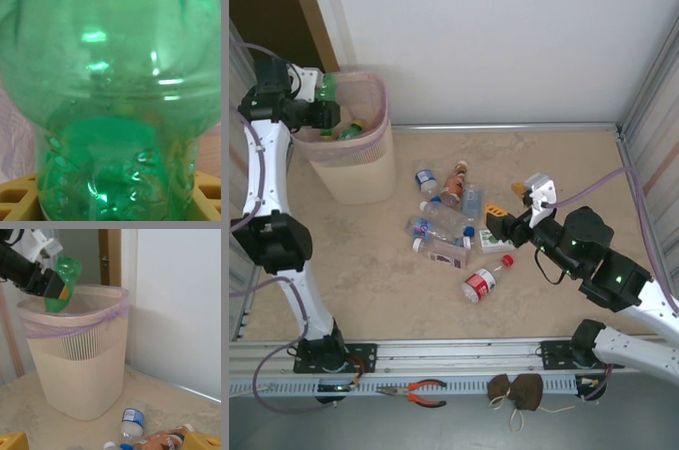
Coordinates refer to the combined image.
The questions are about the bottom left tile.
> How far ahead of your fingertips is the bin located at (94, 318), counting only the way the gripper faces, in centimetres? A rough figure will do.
About 37 cm
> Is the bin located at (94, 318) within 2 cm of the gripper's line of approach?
No
